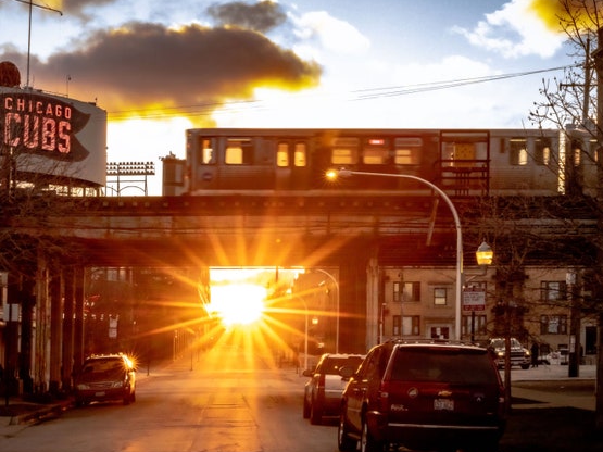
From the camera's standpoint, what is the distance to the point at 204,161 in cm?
4392

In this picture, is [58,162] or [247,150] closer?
[58,162]

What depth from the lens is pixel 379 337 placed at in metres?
45.4

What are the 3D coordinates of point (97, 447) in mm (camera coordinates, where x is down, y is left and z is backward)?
(4122, 3806, -20716)

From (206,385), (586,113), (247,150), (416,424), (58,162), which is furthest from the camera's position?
(206,385)

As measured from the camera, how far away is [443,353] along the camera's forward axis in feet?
54.9

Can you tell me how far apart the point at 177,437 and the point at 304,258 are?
113 feet

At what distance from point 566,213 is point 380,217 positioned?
2222cm

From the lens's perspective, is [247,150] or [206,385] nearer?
[247,150]

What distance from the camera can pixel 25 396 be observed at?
39.9 metres

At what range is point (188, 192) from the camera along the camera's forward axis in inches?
1755

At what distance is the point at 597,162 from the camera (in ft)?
69.3

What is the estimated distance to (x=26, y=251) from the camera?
3366 cm

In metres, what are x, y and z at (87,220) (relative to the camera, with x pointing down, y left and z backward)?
(-0.24, 8.52, -44.26)

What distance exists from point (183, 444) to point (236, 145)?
24006 mm

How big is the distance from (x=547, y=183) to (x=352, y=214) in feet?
26.2

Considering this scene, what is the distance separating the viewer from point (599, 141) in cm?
2157

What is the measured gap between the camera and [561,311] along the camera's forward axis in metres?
71.5

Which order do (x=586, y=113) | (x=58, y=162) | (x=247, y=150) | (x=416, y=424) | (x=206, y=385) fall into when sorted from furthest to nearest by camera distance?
(x=206, y=385)
(x=247, y=150)
(x=58, y=162)
(x=586, y=113)
(x=416, y=424)

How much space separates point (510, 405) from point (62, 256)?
2287 cm

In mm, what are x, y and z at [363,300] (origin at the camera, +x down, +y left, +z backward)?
(3721, -3092, -56094)

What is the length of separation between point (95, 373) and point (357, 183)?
13585mm

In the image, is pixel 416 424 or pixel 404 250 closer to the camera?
pixel 416 424
